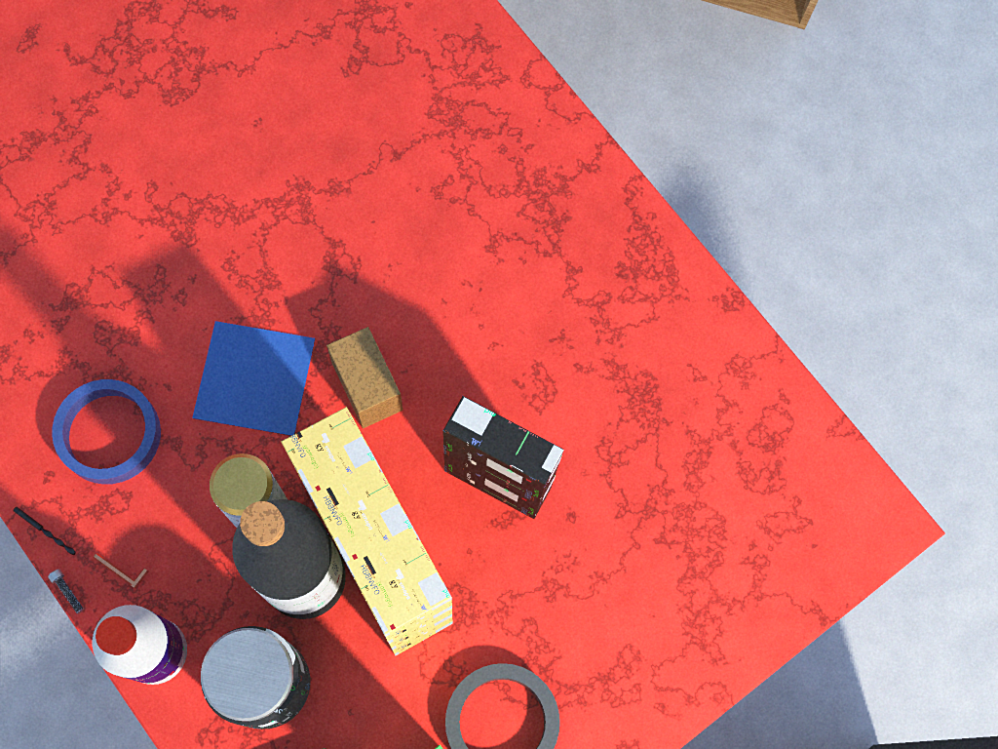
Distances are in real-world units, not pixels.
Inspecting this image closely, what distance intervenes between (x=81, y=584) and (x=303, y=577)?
299 millimetres

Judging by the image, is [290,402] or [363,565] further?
[290,402]

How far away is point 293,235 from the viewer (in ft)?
4.591

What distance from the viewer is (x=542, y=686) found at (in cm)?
126.5

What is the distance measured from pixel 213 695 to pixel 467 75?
0.669 metres

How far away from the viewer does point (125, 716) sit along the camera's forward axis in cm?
205.0

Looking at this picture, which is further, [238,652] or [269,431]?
[269,431]

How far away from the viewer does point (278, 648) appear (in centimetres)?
116.7

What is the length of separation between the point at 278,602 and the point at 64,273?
426 millimetres

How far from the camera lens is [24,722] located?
2.044 meters

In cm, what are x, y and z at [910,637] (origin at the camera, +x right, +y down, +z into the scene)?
(61.2, 39.0, 211.3)

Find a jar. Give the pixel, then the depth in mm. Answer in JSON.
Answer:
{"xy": [254, 678], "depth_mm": 1160}

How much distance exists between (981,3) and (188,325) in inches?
64.05

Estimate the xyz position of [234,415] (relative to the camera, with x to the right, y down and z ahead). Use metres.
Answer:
(-0.250, 0.039, 1.346)

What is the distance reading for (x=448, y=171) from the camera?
1422 millimetres

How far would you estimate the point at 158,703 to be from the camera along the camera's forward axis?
4.184ft

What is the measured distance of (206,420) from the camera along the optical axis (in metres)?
1.346

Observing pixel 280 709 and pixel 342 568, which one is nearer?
pixel 280 709
